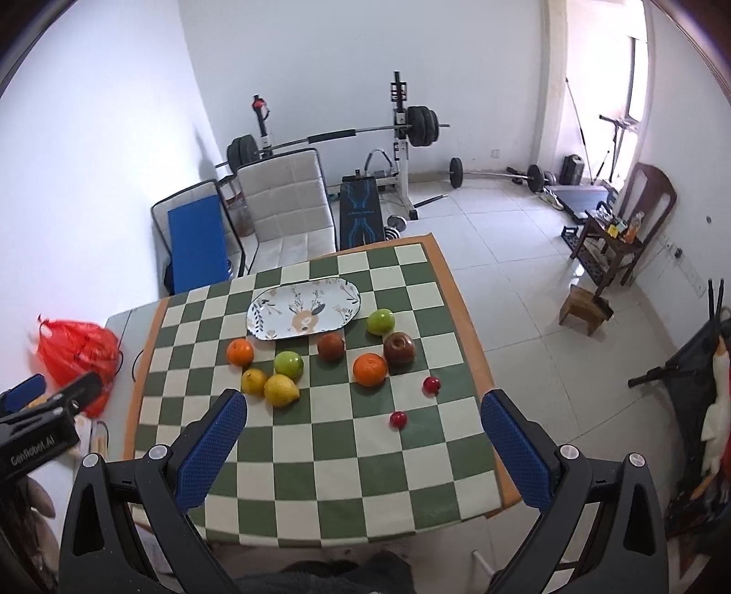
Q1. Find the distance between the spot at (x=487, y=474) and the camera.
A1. The spot at (x=487, y=474) lies at roughly 39.5 centimetres from the camera.

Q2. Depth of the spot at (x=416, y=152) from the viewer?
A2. The estimated depth of the spot at (x=416, y=152) from the camera is 217.8 centimetres.

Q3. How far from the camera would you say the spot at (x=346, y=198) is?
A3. The distance from the camera to the spot at (x=346, y=198) is 194.2 centimetres.

